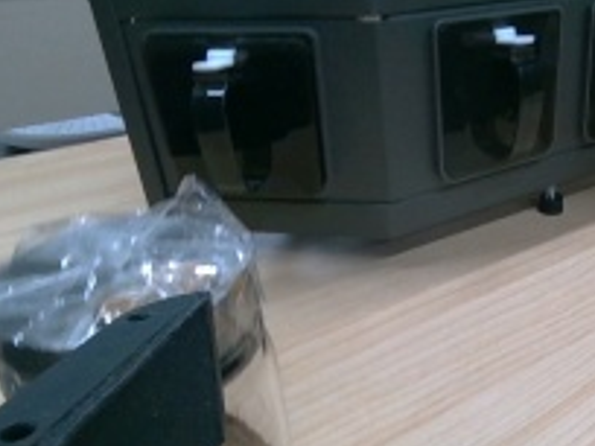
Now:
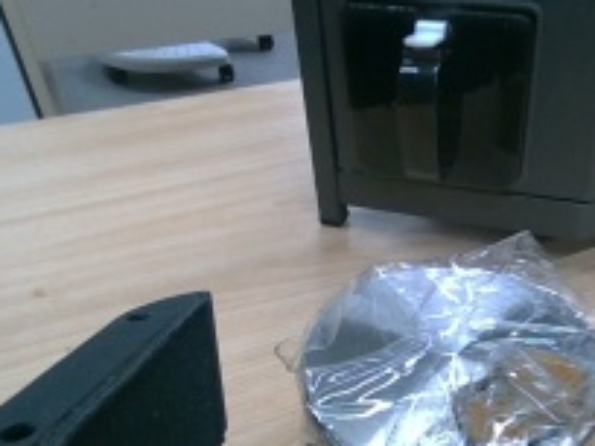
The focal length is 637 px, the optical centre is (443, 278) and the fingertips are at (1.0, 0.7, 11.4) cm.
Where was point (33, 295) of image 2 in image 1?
out of view
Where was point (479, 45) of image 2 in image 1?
[266, 68]
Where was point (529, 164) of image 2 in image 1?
[332, 172]
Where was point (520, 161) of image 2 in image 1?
[323, 170]
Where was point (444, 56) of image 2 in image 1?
[234, 80]
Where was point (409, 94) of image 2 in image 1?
[202, 113]
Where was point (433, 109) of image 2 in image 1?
[225, 125]
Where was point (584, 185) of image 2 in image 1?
[385, 186]
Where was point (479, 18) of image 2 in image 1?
[262, 44]
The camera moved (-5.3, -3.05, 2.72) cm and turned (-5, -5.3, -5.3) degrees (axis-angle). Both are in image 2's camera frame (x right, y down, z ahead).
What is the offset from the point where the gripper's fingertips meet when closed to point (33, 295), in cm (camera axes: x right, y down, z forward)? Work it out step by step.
In image 1: out of view, so can't triangulate
Depth: about 26.7 cm
Right of the camera: about -17.4 cm
Down from the camera: about 0.7 cm
Offset = (right, down, depth) - fingertips = (-17.4, 0.7, 26.7) - (1.0, 0.7, 11.4) = (-18.4, 0.0, 15.3) cm
Would the fingertips close on that exact spot? no
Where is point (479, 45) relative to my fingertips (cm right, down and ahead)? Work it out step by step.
In image 1: (266, 68)
Lens distortion: small
With the camera's turn undone = (266, 68) rotated by (5, 5.3, 5.3) degrees = (346, -4)
Parallax in x = 346 - 479 = -133 px
Pixels from centre = 346 - 443 = -97 px
Depth = (focal length * move right - pixels from centre * move ahead) / parallax = (637 * (-5.3) - (-97) * 2.72) / (-133) = (-3376.1 - (-263.84)) / (-133) = -3112.26 / (-133) = 23.4 cm
Right of the camera = (x - centre x) * depth / focal length = (479 - 443) * 23.4 / 637 = 1.3 cm
Down from the camera = (y - centre y) * depth / focal length = (45 - 278) * 23.4 / 637 = -8.6 cm
Offset = (right, down, depth) - fingertips = (1.3, -8.6, 23.4) - (1.0, 0.7, 11.4) = (0.3, -9.3, 12.0) cm
Would the fingertips close on that exact spot? no
